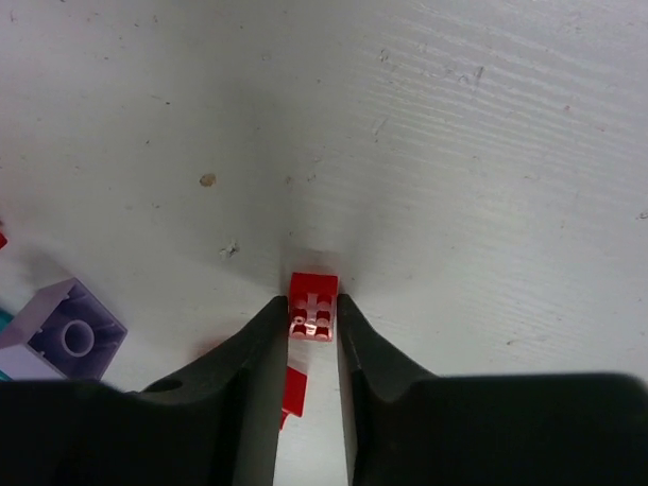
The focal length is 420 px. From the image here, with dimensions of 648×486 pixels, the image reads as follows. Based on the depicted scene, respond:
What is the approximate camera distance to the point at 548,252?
0.434 ft

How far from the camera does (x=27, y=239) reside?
0.144m

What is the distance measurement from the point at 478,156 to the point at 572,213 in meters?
0.036

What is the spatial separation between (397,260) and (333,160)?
0.041 metres

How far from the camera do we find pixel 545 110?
0.106 meters

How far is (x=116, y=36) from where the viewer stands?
103 millimetres

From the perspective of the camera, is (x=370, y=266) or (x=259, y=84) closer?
(x=259, y=84)

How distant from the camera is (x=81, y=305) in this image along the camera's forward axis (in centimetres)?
15.6

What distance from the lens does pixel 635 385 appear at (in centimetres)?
3.3

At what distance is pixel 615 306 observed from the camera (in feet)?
0.472

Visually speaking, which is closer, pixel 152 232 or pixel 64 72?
pixel 64 72

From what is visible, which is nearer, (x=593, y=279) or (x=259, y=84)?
(x=259, y=84)

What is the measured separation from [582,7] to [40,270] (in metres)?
0.183

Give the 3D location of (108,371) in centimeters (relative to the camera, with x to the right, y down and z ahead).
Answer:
(-9.8, 5.9, 19.0)

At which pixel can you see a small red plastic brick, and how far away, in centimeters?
[312,307], 14.4 centimeters

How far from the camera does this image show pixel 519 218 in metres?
0.125

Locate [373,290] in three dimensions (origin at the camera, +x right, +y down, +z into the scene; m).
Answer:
(0.017, 0.017, 0.148)

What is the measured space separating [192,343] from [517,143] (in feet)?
0.459
